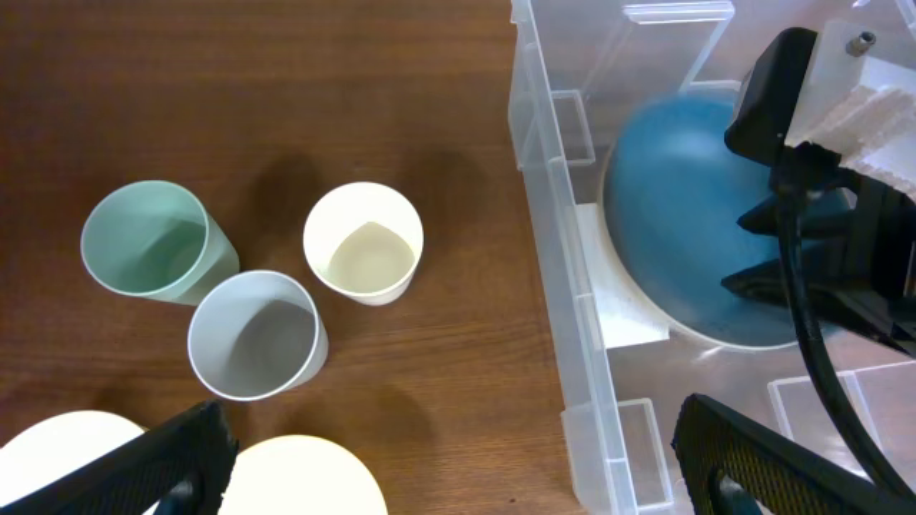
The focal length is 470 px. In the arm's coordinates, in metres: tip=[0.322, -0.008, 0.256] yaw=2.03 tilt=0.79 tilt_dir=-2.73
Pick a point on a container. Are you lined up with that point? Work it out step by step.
Container: at (611, 55)
Spot straight below the gripper: (439, 418)
Gap right in the image ~ 0.135 m
Gap up in the image ~ 0.289 m
Image right, in the arm's axes = (cos(yaw), sin(yaw)) = (cos(2.03), sin(2.03)) = (-0.443, 0.896)
Image up, in the arm's axes = (-sin(yaw), cos(yaw)) = (-0.896, -0.443)
Move = gap right * image right + gap up * image up = 0.135 * (-0.443, 0.896) + 0.289 * (-0.896, -0.443) = (-0.319, -0.007) m
Goal = tip + move = (0.322, -0.008) + (-0.319, -0.007) = (0.003, -0.015) m
Length of the move = sqrt((-0.319)**2 + (-0.007)**2) = 0.319 m
Lined up (within 0.02 m)? 0.319 >= 0.02, so no
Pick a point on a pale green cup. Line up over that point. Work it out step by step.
Pale green cup: at (161, 256)
Spot straight below the gripper: (439, 418)
Gap right in the image ~ -0.216 m
Gap up in the image ~ 0.114 m
Image right, in the arm's axes = (cos(yaw), sin(yaw)) = (cos(2.03), sin(2.03)) = (-0.443, 0.896)
Image up, in the arm's axes = (-sin(yaw), cos(yaw)) = (-0.896, -0.443)
Move = gap right * image right + gap up * image up = -0.216 * (-0.443, 0.896) + 0.114 * (-0.896, -0.443) = (-0.006, -0.244) m
Goal = tip + move = (0.322, -0.008) + (-0.006, -0.244) = (0.316, -0.252) m
Length of the move = sqrt((-0.006)**2 + (-0.244)**2) = 0.244 m
Lined up before the move (within 0.02 m)? 0.244 >= 0.02, so no
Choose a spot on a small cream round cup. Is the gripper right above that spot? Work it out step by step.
Small cream round cup: at (255, 334)
Spot straight below the gripper: (439, 418)
Gap right in the image ~ -0.139 m
Gap up in the image ~ 0.058 m
Image right, in the arm's axes = (cos(yaw), sin(yaw)) = (cos(2.03), sin(2.03)) = (-0.443, 0.896)
Image up, in the arm's axes = (-sin(yaw), cos(yaw)) = (-0.896, -0.443)
Move = gap right * image right + gap up * image up = -0.139 * (-0.443, 0.896) + 0.058 * (-0.896, -0.443) = (0.010, -0.150) m
Goal = tip + move = (0.322, -0.008) + (0.010, -0.150) = (0.332, -0.158) m
Length of the move = sqrt(0.010**2 + (-0.150)**2) = 0.150 m
Lined up (within 0.02 m)? 0.150 >= 0.02, so no
